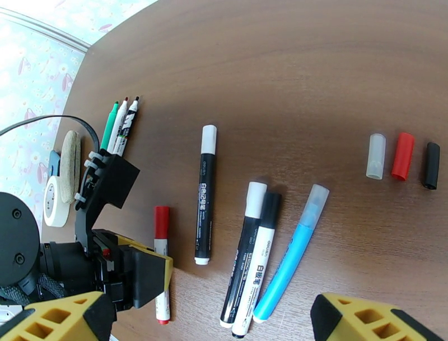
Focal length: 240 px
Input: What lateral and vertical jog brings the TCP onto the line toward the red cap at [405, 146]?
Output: right 0.152 m, up 0.050 m
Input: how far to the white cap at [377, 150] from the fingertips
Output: approximately 0.167 m
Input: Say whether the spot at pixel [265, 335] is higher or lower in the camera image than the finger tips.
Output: lower
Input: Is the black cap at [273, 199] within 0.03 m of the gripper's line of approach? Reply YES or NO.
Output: NO
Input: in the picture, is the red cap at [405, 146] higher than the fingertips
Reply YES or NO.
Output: YES
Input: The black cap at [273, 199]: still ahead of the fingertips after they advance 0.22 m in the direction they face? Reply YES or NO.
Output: NO
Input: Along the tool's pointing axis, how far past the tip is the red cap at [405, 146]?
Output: approximately 0.085 m
